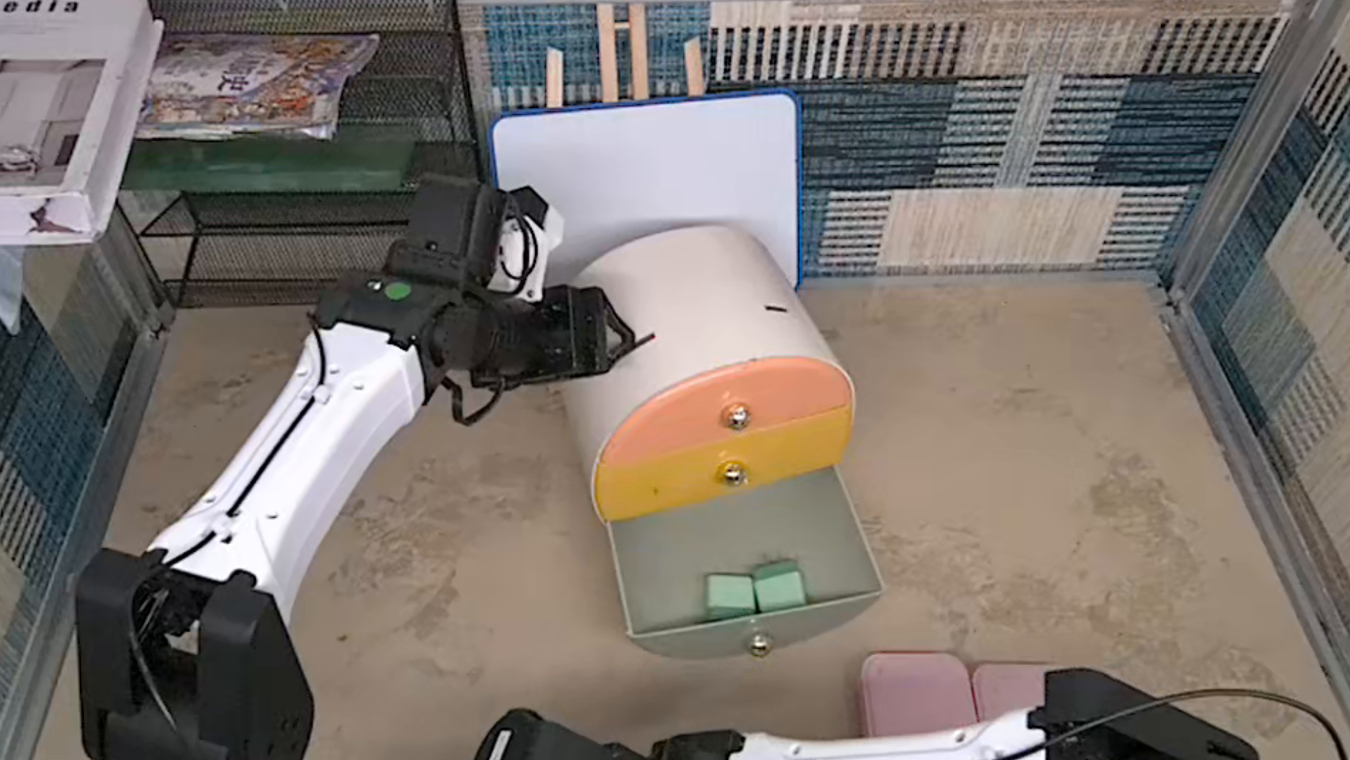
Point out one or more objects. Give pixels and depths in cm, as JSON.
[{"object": "blue framed whiteboard", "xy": [731, 162], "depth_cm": 106.9}, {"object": "black wire shelf", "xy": [292, 140], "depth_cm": 83.1}, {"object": "colourful snack bag", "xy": [265, 84], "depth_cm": 85.3}]
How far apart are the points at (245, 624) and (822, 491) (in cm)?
57.7
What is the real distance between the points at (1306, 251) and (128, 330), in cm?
125.5
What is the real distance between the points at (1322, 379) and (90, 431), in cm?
124.4
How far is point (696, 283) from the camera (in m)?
0.92
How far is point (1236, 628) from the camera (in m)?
0.97
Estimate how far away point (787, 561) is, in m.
0.96
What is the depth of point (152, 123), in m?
0.83
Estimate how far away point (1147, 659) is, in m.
0.94
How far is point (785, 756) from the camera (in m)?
0.57
